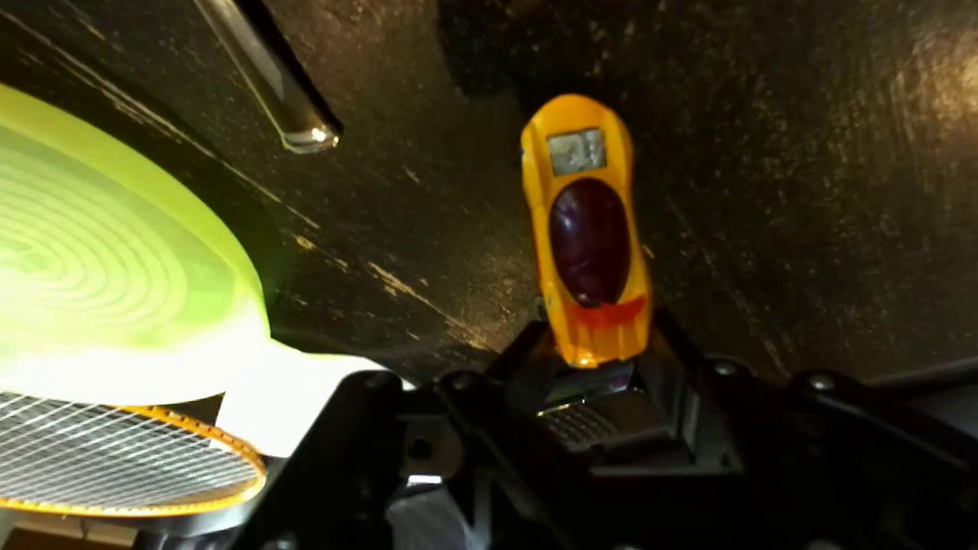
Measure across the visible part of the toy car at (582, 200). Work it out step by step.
Real span ≈ 6.9 cm
Edge pixels: (567, 94), (605, 361)
Span in pixels = √((605 - 567)² + (361 - 94)²) = 270 px
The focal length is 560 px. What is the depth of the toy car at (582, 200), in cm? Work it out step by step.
Depth = focal length × real span / span in pixels = 560 × 6.9 / 270 = 14.3 cm
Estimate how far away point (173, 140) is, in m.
0.17
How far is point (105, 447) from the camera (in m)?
0.36
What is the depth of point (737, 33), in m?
0.14
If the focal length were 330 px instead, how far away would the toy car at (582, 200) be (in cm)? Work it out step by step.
Depth = focal length × real span / span in pixels = 330 × 6.9 / 270 = 8.4 cm
